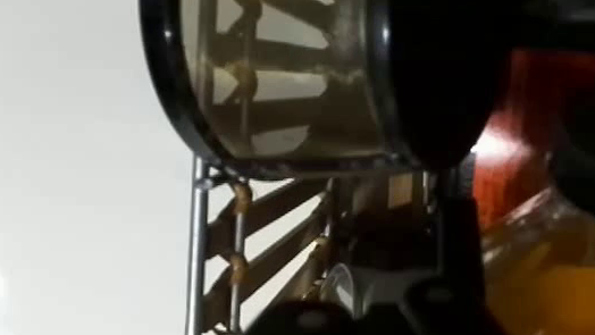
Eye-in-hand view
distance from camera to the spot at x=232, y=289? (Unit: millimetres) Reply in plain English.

The distance from the camera to the spot at x=232, y=289 is 214 mm.

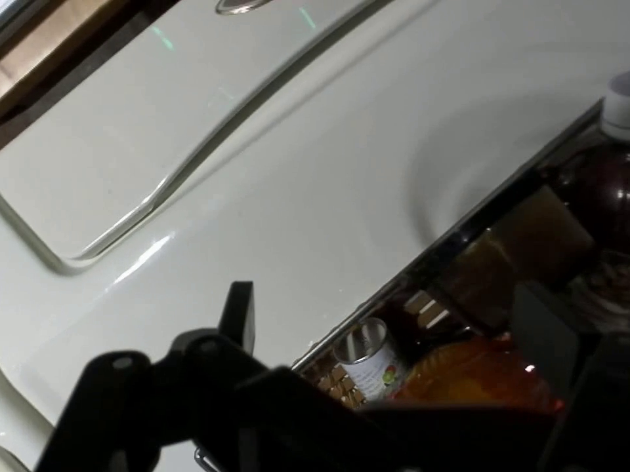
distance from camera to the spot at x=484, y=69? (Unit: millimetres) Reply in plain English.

The distance from the camera to the spot at x=484, y=69 is 333 mm.

